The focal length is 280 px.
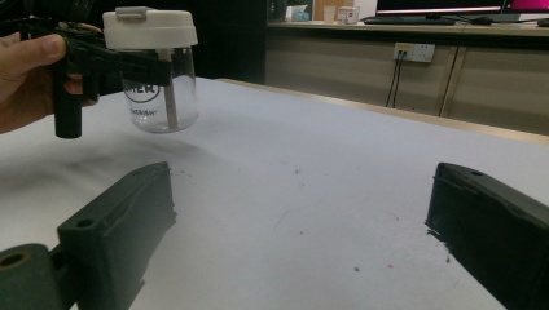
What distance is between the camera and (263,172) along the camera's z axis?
0.936 ft

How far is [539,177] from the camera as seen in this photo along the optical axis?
0.892ft

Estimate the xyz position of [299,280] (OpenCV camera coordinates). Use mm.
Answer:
(16, 78, 172)

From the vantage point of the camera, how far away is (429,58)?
1.29 meters

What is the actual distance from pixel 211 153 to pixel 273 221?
13.8 centimetres

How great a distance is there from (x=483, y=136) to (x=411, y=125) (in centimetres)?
8.6

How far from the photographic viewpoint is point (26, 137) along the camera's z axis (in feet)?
1.22

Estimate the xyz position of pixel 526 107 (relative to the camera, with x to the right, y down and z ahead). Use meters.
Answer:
(1.073, -0.200, 1.189)

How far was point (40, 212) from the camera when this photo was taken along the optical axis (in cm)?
23.3

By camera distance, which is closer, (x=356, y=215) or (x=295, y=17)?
(x=356, y=215)

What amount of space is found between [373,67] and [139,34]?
55.58 inches

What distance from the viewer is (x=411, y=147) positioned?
1.078 feet

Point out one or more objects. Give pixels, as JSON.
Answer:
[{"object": "clear jar", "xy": [158, 97]}]

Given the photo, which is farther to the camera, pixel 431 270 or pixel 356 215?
pixel 356 215

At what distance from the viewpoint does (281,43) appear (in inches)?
65.63

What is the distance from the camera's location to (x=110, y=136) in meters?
0.37

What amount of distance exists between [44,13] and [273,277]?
0.948ft

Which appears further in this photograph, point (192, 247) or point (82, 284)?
point (192, 247)
